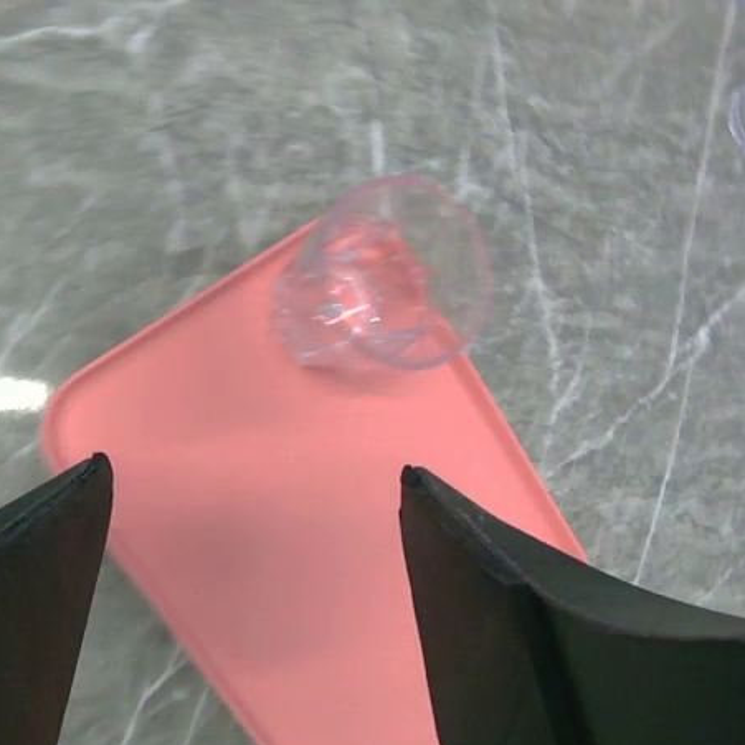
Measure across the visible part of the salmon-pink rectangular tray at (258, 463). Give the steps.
True size ≈ 22.0 cm
Edge pixels: (181, 642), (492, 402)
Apparent size = √((492 − 181)² + (642 − 402)²) = 393 px
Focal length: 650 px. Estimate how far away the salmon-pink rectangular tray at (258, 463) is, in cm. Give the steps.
Distance from the camera = focal length × true size / apparent size = 650 × 22.0 / 393 = 36.4 cm
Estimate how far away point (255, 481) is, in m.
0.339
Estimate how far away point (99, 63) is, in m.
0.326
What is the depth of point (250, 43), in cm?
35.6
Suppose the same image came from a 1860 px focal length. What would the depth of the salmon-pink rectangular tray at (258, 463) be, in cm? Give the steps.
Distance from the camera = focal length × true size / apparent size = 1860 × 22.0 / 393 = 104.1 cm
